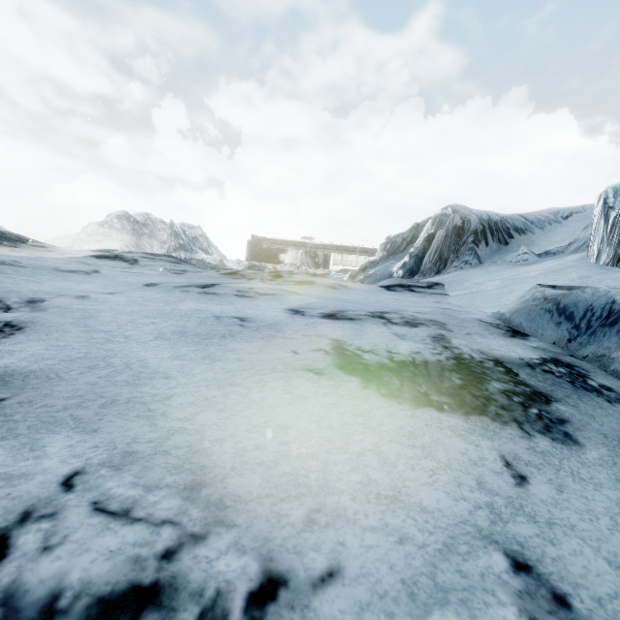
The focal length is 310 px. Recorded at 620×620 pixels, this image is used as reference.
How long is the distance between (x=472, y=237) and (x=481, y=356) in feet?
31.9

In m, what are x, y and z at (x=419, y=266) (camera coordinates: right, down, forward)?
(4.64, -1.82, 13.09)

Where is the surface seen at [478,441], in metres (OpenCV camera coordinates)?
(0.65, 0.51, 1.19)

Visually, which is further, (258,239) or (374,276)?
(258,239)

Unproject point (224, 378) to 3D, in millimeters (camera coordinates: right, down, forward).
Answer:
(-395, 315, 1430)

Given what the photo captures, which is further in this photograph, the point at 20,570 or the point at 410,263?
the point at 410,263

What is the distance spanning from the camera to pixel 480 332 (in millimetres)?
2844

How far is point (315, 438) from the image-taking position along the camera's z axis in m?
1.05

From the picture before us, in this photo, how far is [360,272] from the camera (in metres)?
15.9

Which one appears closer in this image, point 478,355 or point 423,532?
point 423,532

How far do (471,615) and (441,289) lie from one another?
25.5 ft

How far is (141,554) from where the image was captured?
0.60m

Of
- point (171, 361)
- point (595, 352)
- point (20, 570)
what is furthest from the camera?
point (595, 352)

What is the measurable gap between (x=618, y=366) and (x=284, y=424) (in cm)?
272

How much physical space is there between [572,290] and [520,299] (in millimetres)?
464

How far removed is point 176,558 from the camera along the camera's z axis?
0.60m

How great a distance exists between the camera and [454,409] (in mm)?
1385

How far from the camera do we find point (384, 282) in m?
13.4

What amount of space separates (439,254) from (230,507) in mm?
12321

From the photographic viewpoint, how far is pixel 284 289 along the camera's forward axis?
5305mm

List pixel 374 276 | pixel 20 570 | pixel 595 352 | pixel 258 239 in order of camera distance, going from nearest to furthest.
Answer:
pixel 20 570, pixel 595 352, pixel 374 276, pixel 258 239

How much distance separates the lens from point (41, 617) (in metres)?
0.49

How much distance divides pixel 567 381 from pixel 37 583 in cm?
256
